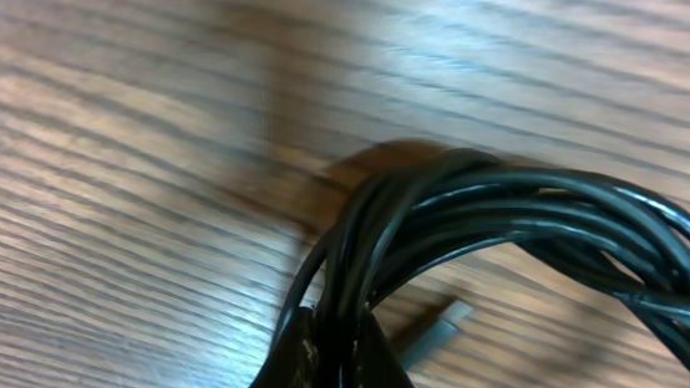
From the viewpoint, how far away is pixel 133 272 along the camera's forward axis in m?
0.116

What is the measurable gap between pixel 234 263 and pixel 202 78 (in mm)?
51

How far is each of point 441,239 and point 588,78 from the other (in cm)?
5.8

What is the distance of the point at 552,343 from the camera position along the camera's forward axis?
129 millimetres

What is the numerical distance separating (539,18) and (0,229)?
0.155 metres

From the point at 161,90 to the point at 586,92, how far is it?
0.111 metres

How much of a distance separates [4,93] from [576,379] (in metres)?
0.187

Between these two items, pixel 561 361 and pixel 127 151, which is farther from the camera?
pixel 561 361

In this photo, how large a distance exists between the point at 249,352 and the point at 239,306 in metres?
0.016

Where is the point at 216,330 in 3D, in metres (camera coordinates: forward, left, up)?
(0.122, 0.039, -0.041)

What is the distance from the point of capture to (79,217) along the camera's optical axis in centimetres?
11.0

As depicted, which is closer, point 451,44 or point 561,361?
point 451,44

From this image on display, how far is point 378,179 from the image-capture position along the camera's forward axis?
0.351ft

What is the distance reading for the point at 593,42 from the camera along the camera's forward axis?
0.104m

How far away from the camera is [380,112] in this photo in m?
0.106

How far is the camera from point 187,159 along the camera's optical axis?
10.7cm

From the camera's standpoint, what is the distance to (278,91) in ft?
0.339

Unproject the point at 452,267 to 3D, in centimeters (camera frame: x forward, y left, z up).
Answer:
(11.9, -3.2, -2.2)

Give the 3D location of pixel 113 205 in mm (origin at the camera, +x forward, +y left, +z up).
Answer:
(110, 63, -3)

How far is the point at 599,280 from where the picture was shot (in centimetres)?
10.8
